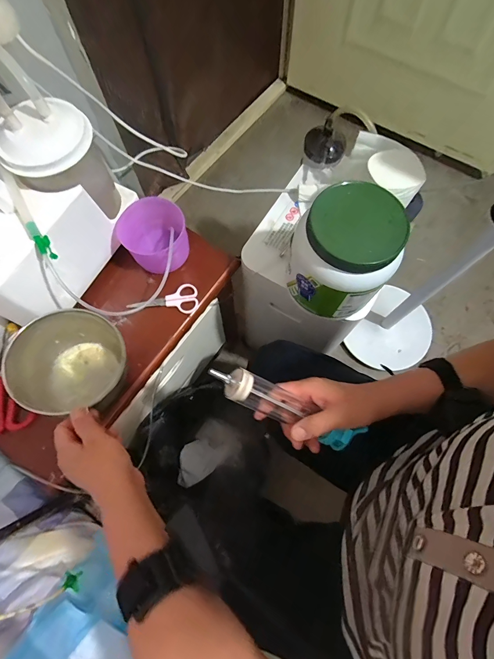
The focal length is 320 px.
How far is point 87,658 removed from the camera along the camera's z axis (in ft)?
1.288

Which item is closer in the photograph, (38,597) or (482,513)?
(482,513)

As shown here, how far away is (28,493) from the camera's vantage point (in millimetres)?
521

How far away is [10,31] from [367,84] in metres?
0.884

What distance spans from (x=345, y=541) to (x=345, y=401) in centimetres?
19.5

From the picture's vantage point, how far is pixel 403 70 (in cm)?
79.7

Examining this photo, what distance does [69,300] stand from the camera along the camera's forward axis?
0.563 m

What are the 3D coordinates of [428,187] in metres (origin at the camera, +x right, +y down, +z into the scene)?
(0.537, -0.419, 0.959)

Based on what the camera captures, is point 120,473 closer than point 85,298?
Yes

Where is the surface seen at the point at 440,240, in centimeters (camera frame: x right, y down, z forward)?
(57.4, -26.2, 96.0)

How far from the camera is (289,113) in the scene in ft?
3.507

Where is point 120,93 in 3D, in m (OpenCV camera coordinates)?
(-0.341, -0.636, 0.875)

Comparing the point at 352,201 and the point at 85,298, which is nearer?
the point at 352,201

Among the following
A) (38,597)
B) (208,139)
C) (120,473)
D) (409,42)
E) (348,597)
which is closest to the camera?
(120,473)

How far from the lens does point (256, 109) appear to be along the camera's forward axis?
106.7cm

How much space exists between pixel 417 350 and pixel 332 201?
71.7 cm

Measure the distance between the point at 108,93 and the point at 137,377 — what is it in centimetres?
81.4

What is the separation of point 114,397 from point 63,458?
11.9 centimetres

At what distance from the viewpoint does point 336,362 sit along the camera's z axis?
0.572 m

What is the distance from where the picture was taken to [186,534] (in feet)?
0.968

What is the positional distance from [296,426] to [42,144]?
46.4cm

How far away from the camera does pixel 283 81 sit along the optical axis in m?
1.093

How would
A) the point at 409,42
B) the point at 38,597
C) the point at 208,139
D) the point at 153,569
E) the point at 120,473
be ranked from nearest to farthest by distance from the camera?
the point at 153,569
the point at 120,473
the point at 38,597
the point at 409,42
the point at 208,139
